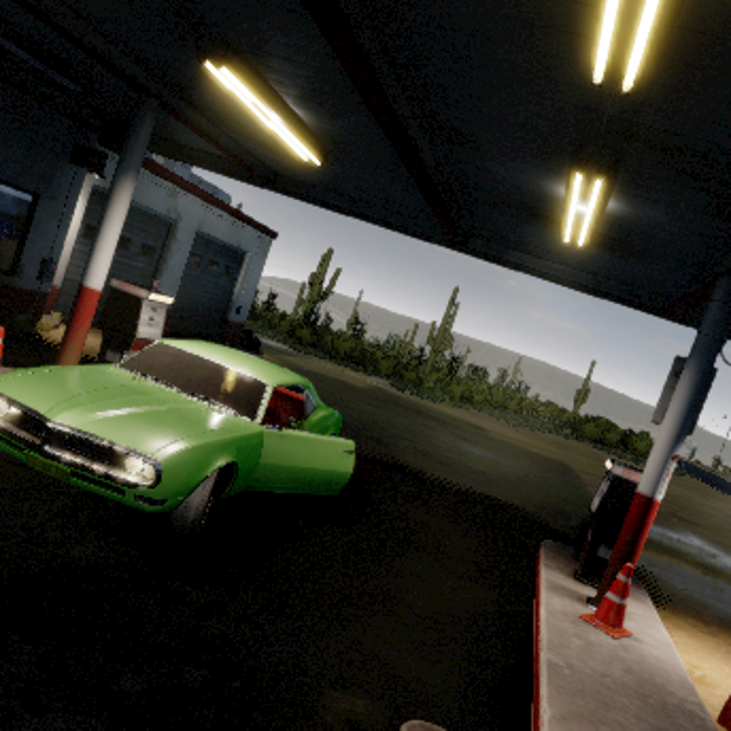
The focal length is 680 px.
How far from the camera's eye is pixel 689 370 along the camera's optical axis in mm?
7209

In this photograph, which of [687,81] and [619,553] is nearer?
[687,81]

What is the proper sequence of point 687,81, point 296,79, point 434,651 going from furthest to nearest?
point 296,79, point 434,651, point 687,81

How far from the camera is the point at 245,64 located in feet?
22.1

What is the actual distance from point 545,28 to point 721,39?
993 millimetres

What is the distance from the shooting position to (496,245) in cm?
1143

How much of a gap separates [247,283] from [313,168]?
13.4 m

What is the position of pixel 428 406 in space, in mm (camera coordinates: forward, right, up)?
(31193, 2950, -1943)

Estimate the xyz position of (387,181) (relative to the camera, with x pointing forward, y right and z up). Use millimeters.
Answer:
(9692, 337, 2588)

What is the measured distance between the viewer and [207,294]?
858 inches

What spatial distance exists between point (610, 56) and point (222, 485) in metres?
4.85

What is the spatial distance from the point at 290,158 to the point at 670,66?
7.44 meters

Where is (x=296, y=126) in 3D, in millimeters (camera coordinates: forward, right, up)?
(8130, -792, 2800)

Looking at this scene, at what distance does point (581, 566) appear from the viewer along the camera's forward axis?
329 inches

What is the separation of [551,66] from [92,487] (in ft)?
15.0

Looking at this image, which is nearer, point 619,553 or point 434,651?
point 434,651

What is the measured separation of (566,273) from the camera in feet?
36.5

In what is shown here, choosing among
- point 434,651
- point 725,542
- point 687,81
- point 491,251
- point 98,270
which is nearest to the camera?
point 687,81

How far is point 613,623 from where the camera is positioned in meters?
6.71

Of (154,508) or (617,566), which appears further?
(617,566)

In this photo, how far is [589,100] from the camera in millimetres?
4715

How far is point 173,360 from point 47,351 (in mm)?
5895

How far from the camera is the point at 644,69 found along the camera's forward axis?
3.77 meters
